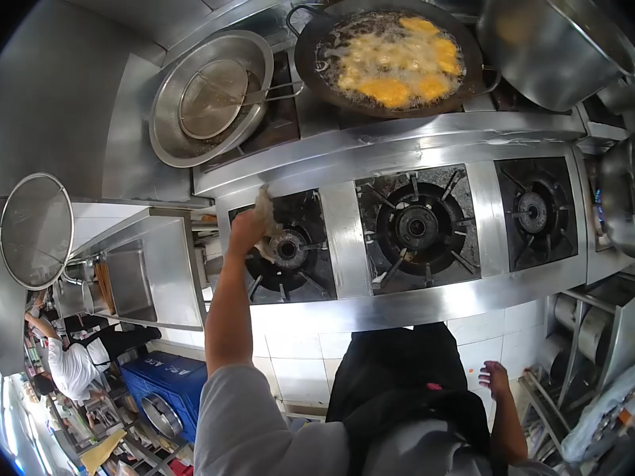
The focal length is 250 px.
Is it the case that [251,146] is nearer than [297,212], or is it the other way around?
[251,146]

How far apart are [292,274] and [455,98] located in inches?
27.07

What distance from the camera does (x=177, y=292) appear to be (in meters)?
0.728

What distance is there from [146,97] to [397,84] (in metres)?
0.651

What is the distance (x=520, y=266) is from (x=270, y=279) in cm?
72.3

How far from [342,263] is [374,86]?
17.27 inches

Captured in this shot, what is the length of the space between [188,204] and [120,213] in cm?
26.2

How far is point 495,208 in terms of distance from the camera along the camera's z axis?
51.3 centimetres

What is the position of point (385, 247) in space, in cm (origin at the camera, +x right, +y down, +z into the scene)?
(17.6, 2.5, 61.6)

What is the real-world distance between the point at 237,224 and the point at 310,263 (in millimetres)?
248

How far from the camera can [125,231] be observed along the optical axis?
819 mm

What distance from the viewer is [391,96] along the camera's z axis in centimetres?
40.5

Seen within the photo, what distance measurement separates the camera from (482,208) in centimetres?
52.3

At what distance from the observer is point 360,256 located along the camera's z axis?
0.622 meters

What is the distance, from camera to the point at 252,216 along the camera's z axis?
1.929 feet

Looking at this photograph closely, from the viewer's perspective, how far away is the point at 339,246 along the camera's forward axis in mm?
639

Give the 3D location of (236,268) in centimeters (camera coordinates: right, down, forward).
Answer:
(-17.0, 6.3, 49.1)

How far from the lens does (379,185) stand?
0.598 meters

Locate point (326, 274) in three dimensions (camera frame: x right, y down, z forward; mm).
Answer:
(23, 97, 650)
